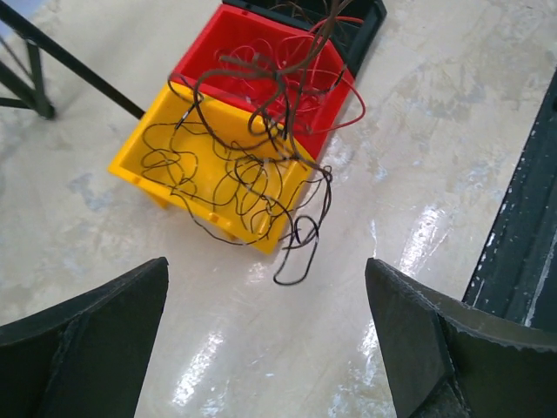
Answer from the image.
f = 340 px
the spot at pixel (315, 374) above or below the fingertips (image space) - below
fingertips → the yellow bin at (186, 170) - 296 mm
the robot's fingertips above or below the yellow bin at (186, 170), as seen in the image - below
